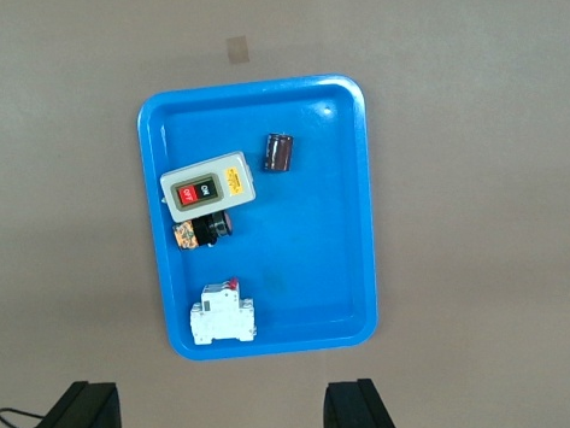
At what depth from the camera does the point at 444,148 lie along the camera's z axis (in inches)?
23.22

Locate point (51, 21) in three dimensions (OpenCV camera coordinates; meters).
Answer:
(-0.276, -0.227, 0.536)

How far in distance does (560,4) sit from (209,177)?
0.46 m

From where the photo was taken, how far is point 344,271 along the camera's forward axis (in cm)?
60.6

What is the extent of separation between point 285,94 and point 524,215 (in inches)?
13.34

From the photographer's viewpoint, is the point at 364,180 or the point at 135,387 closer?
the point at 364,180

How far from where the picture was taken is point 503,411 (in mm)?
653

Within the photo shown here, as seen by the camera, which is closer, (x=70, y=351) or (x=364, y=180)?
(x=364, y=180)

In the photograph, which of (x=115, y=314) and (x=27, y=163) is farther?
(x=115, y=314)

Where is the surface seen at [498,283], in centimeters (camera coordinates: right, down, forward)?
(27.6, 9.1, 62.2)

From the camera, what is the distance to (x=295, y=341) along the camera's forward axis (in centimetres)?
58.5

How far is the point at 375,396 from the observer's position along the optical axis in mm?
184

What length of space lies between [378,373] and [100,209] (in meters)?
0.43

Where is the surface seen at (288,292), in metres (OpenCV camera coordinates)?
(0.004, 0.102, 0.606)

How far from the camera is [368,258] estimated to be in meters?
0.57

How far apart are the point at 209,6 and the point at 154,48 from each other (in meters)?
0.08

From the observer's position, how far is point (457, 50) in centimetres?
57.2

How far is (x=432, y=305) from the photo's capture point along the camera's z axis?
2.039ft

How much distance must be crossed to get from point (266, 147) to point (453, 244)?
26.8 centimetres

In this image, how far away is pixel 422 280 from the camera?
61.5 centimetres

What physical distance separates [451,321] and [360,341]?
131 millimetres
